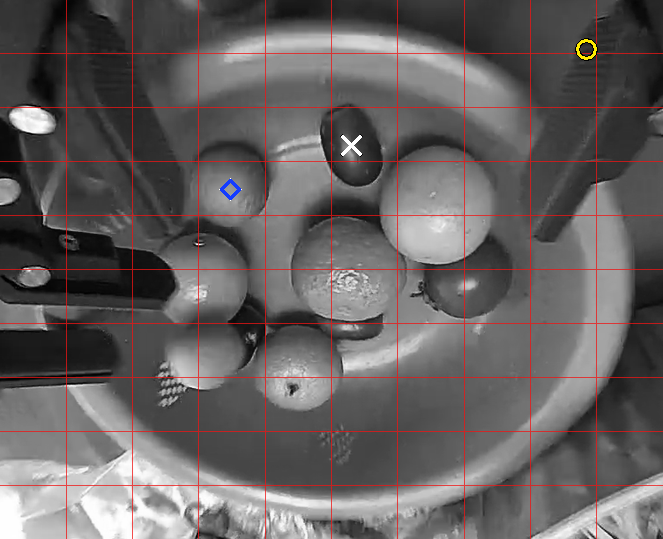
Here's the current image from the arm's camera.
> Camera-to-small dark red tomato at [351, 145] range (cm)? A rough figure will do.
17 cm
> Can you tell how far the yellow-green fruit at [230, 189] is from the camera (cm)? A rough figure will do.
18 cm
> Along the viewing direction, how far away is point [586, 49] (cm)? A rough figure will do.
8 cm
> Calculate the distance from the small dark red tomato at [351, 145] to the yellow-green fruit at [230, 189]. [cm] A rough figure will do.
4 cm
